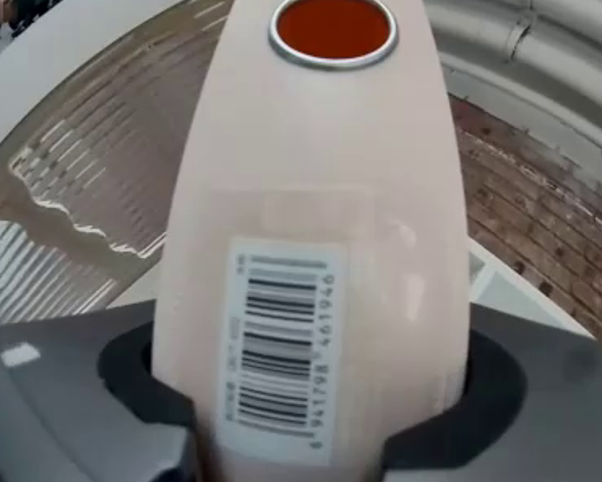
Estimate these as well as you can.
Say which is nearer to the lens: the spot at pixel (109, 44) or the spot at pixel (210, 17). -> The spot at pixel (109, 44)
Say which is nearer to the lens: the spot at pixel (490, 18) or the spot at pixel (159, 145). -> The spot at pixel (159, 145)
Say which is nearer to the lens: the spot at pixel (227, 13) or the spot at pixel (125, 36). -> The spot at pixel (125, 36)
How far into the scene is the spot at pixel (151, 138), counting from the camera? -> 0.188 metres
